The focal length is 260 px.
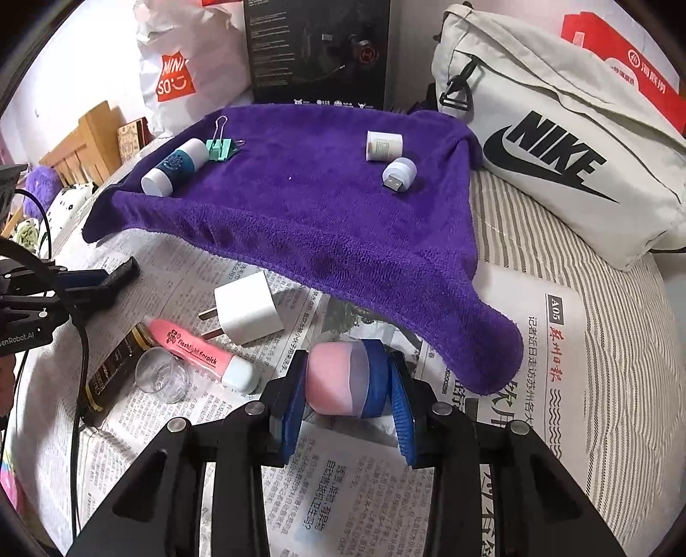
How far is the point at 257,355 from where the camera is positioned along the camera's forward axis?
5.06 inches

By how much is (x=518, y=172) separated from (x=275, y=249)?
23.4 cm

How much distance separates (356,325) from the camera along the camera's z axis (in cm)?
13.9

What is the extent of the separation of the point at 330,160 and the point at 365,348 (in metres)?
0.19

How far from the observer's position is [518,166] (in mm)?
194

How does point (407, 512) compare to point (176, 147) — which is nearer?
point (407, 512)

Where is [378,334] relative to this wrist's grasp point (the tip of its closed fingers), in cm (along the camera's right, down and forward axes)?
(1.4, -1.4, 0.6)

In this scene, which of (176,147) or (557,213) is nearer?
(557,213)

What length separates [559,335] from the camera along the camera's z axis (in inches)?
4.87

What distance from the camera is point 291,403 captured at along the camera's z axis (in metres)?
0.08

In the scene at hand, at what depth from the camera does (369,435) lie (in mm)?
106

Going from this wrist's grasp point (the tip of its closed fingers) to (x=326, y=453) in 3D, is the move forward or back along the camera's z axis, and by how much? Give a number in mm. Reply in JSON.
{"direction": "back", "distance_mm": 28}

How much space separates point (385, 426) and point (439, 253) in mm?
83

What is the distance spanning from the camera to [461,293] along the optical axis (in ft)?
0.34

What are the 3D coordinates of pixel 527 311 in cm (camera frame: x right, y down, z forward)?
(11.0, 1.2, 13.6)

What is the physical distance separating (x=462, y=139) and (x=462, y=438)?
240mm

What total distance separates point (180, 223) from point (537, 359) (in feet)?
0.81

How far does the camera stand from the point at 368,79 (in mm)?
263

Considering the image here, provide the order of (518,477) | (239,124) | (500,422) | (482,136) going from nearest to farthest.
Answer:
(518,477) < (500,422) < (482,136) < (239,124)

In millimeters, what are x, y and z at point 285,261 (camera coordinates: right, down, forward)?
(-35, -17, 143)

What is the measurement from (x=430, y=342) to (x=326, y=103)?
0.35 meters

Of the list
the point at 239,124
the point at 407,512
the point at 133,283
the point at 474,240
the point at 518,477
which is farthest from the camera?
the point at 239,124

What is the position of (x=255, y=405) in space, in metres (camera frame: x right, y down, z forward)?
(-0.030, 0.037, 0.077)

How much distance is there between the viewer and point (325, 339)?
134mm

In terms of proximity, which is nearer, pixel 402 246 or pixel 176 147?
pixel 402 246

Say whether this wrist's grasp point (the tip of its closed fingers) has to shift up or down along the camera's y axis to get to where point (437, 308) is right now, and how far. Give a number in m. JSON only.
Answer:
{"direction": "up", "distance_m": 0.029}

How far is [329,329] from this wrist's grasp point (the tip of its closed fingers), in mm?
22
